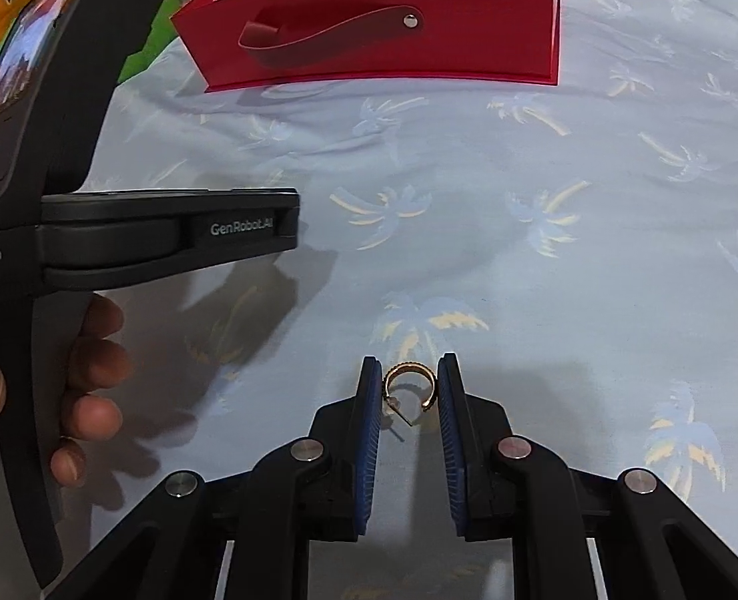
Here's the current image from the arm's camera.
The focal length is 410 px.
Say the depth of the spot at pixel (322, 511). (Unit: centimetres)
6.8
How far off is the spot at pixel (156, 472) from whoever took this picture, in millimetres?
144
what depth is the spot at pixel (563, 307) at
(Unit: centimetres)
14.4
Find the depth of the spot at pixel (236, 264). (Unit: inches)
7.8
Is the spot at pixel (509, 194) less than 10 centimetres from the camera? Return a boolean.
False
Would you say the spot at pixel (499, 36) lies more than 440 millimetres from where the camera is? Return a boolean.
False
